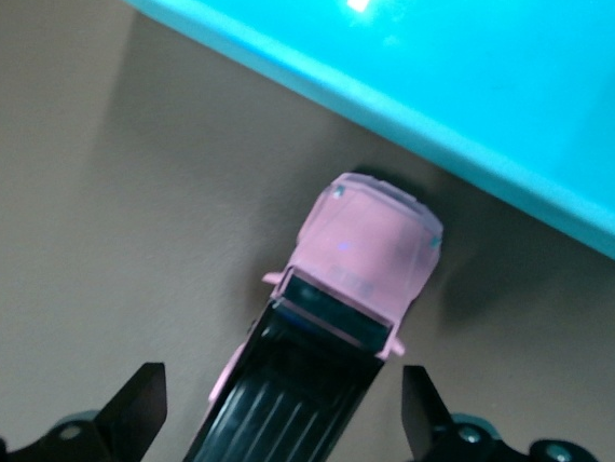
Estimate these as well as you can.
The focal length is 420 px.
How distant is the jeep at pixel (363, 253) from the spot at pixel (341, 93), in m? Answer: 0.053 m
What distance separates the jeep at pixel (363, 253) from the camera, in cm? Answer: 12.7 cm
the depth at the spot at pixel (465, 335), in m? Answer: 0.141 m
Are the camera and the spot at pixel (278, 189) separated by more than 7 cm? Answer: yes
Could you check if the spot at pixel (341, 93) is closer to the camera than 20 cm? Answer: yes
